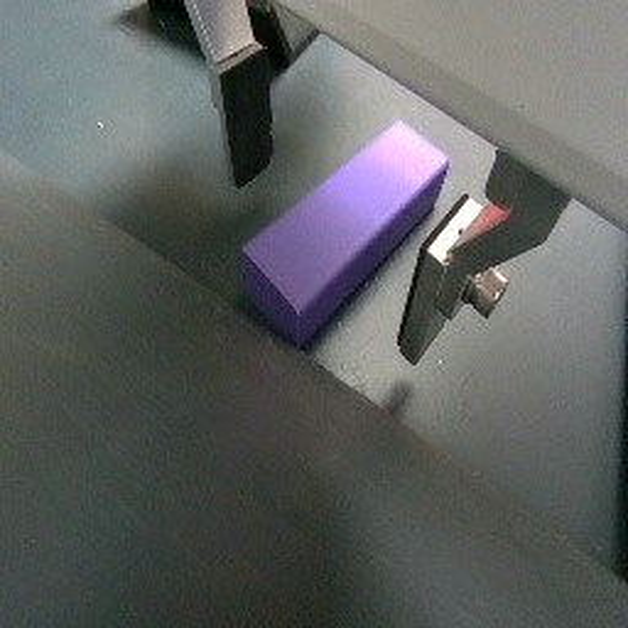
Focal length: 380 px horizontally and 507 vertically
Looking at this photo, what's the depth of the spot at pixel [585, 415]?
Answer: Its depth is about 14.5 centimeters.
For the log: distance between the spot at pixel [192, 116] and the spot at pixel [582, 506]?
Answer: Straight line: 22.5 centimeters.
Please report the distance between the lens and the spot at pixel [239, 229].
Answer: Depth: 17.8 centimeters.
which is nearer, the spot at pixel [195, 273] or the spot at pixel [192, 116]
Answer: The spot at pixel [195, 273] is closer to the camera.
